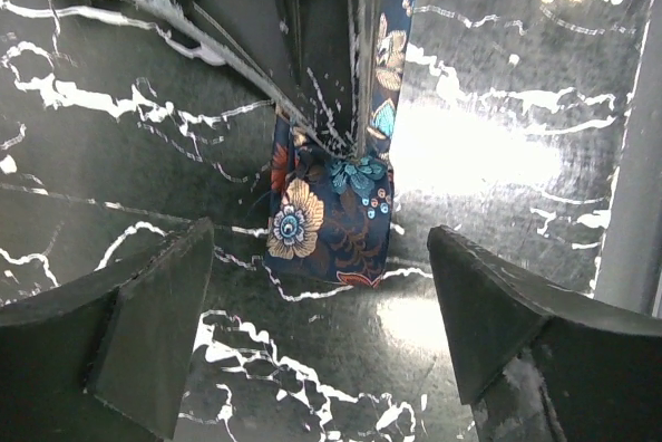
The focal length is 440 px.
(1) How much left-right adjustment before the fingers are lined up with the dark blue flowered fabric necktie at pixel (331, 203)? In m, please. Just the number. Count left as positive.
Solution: -0.003
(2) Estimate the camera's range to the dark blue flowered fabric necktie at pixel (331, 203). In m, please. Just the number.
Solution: 0.162
